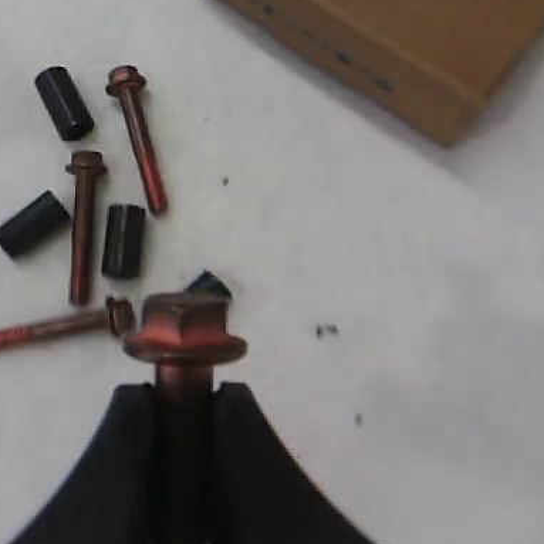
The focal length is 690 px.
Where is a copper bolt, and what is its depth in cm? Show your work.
Position in the image: (125, 80)
Endpoints: (118, 66), (167, 198)
Span in pixels = √((167 − 118)² + (198 − 66)²) = 141 px
Real span ≈ 6.6 cm
Distance = focal length × real span / span in pixels = 690 × 6.6 / 141 = 32.3 cm
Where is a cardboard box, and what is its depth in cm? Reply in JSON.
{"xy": [422, 16], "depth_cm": 33.2}
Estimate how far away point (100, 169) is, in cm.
32.2
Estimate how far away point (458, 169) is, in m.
0.319
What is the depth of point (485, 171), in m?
0.318
